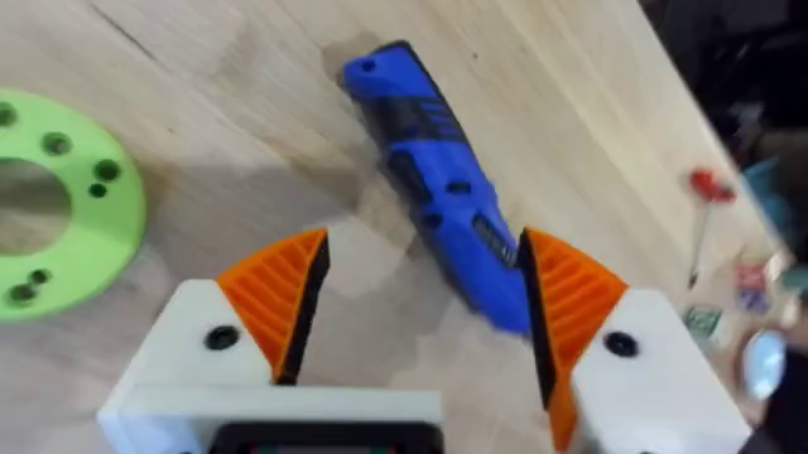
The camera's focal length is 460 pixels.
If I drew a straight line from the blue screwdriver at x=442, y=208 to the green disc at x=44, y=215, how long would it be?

approx 18.6 cm

